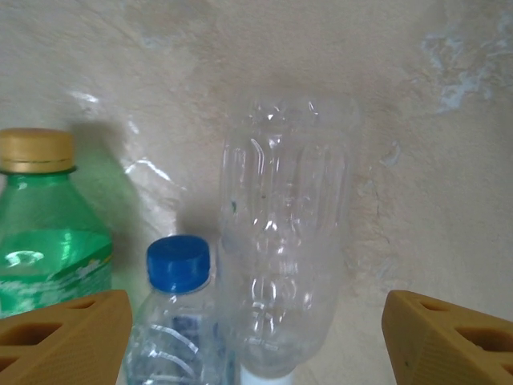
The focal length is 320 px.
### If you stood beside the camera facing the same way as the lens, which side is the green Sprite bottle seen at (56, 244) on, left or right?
left

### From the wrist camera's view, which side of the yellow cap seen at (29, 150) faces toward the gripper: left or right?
right

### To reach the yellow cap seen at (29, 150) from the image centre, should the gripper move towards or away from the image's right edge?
away from

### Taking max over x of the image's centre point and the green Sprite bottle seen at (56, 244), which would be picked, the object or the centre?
the centre

